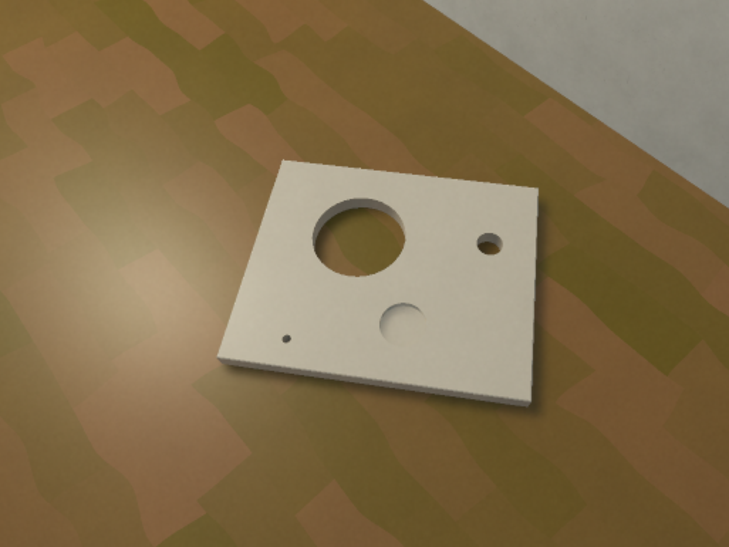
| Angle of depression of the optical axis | 61 degrees |
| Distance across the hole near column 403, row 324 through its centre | 2.4 cm |
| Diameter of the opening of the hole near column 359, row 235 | 5.1 cm |
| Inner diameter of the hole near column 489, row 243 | 1.4 cm |
